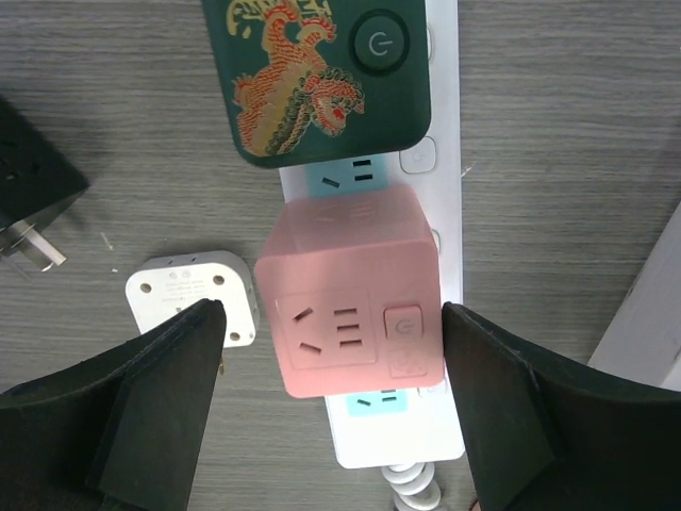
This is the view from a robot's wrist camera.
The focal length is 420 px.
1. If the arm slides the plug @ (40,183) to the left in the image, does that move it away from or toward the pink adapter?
Away from.
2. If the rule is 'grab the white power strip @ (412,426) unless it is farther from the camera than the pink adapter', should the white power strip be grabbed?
No.
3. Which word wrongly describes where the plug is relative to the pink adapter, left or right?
Right.
